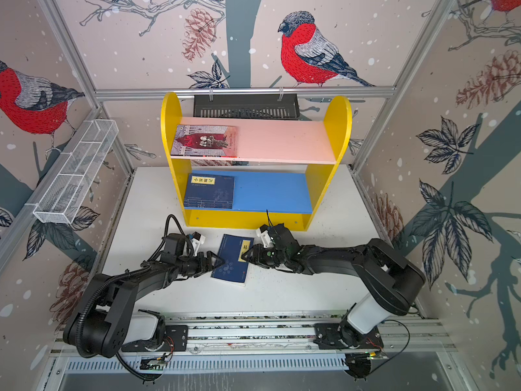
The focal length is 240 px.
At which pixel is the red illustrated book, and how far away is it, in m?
(190, 140), 0.733 m
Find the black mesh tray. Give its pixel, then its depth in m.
(221, 106), 0.965 m
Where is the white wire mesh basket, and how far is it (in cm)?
(64, 198), 72.2 cm
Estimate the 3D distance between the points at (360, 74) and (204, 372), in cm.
115.0
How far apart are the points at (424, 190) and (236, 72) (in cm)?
79.0
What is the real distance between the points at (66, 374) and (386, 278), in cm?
90.7
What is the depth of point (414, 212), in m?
0.860
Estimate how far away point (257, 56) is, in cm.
87.1
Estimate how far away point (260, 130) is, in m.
0.776
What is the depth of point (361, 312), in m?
0.585
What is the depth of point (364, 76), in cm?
91.0
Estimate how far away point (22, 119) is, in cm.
65.4
